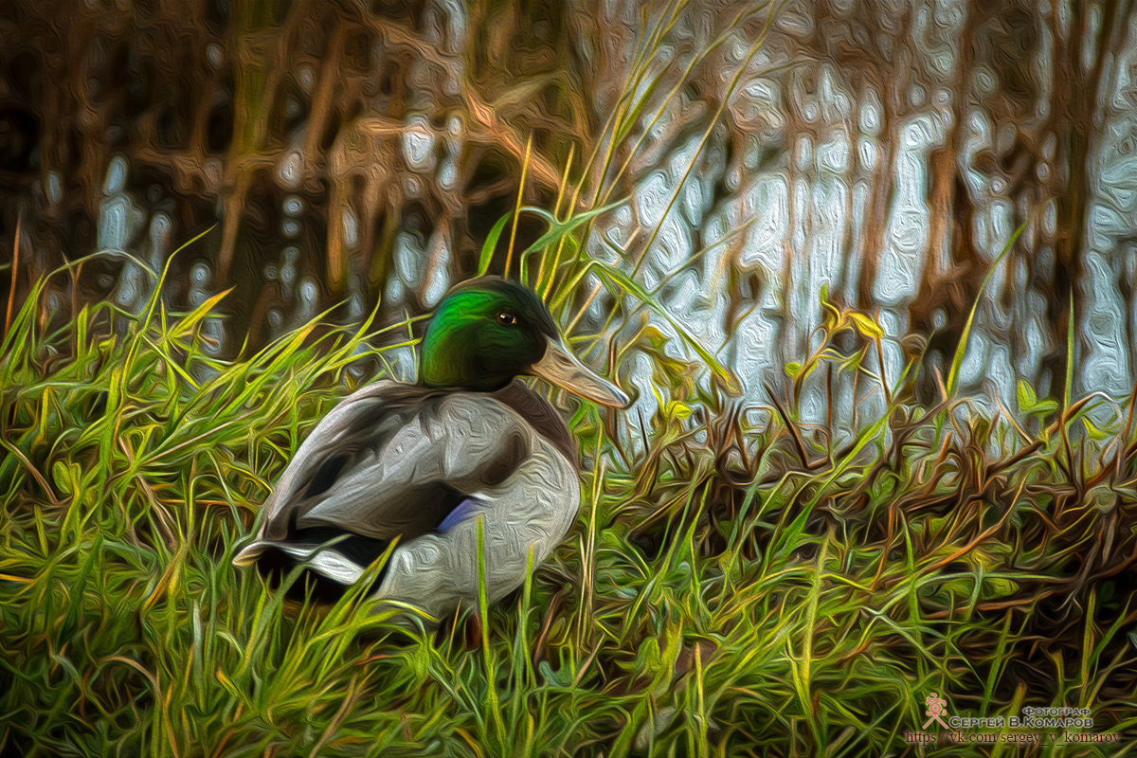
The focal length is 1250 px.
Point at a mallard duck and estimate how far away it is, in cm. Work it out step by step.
Position in the image: (438, 463)
Edges: (297, 583), (564, 345)
Size in pixels = √((564 - 297)² + (583 - 345)²) = 358 px
Physical size ≈ 20.0 cm
Distance = focal length × physical size / size in pixels = 1250 × 20.0 / 358 = 69.8 cm
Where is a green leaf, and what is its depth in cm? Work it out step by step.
Position in the image: (972, 315)
Edges: (947, 392), (1022, 222)
Size in pixels = √((1022 - 947)² + (392 - 222)²) = 186 px
Physical size ≈ 12.7 cm
Distance = focal length × physical size / size in pixels = 1250 × 12.7 / 186 = 85.3 cm
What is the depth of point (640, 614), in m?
0.740
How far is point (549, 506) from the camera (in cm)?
71.3
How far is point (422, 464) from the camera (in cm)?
69.0
